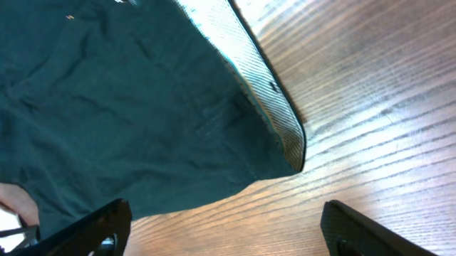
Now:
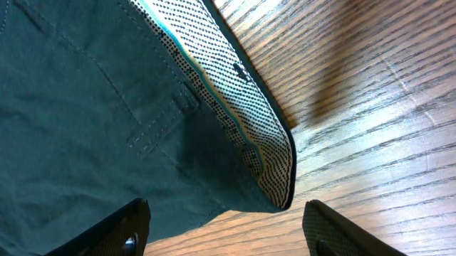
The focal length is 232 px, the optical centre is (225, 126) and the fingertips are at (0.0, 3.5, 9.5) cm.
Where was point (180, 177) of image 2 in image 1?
[229, 154]
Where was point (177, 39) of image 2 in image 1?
[236, 65]
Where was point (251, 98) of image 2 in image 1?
[278, 103]
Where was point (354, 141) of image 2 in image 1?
[344, 132]
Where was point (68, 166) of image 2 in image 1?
[143, 148]
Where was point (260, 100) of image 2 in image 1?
[284, 104]
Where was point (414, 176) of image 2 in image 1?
[383, 156]
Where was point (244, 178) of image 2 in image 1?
[275, 154]
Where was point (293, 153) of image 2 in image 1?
[305, 140]
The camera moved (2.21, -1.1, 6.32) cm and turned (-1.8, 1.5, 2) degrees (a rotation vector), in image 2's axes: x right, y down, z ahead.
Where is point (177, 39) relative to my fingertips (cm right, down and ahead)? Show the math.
Same point in image 1: (236, 65)
Lens distortion: small
Without the rotation = (236, 65) rotated by (1.8, -1.5, -2) degrees = (228, 57)
Shift in x = 228 − 177 = 51 px
Pixels from centre = 228 − 225 = 3 px
Depth = (focal length × move right − pixels from centre × move ahead) ÷ shift = (232 × 2.21 − 3 × 6.32) ÷ 51 = (512.72 − 18.96) ÷ 51 = 493.76 ÷ 51 = 9.7 cm
Right of the camera = (x − centre x) × depth ÷ focal length = (177 − 225) × 9.7 ÷ 232 = -2.0 cm
Down from the camera = (y − centre y) × depth ÷ focal length = (39 − 126) × 9.7 ÷ 232 = -3.6 cm
From the fingertips = (right, down, depth) − fingertips = (-2.0, -3.6, 9.7) − (0.0, 3.5, 9.5) = (-2.0, -7.1, 0.2) cm
Between the fingers? no
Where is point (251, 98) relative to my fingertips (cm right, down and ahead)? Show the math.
Same point in image 1: (278, 103)
Lens distortion: small
Without the rotation = (278, 103) rotated by (1.8, -1.5, -2) degrees = (271, 94)
Shift in x = 271 − 251 = 20 px
Pixels from centre = 271 − 225 = 46 px
Depth = (focal length × move right − pixels from centre × move ahead) ÷ shift = (232 × 2.21 − 46 × 6.32) ÷ 20 = (512.72 − 290.72) ÷ 20 = 222 ÷ 20 = 11.1 cm
Right of the camera = (x − centre x) × depth ÷ focal length = (251 − 225) × 11.1 ÷ 232 = 1.2 cm
Down from the camera = (y − centre y) × depth ÷ focal length = (98 − 126) × 11.1 ÷ 232 = -1.3 cm
From the fingertips = (right, down, depth) − fingertips = (1.2, -1.3, 11.1) − (0.0, 3.5, 9.5) = (1.2, -4.8, 1.6) cm
Between the fingers? no
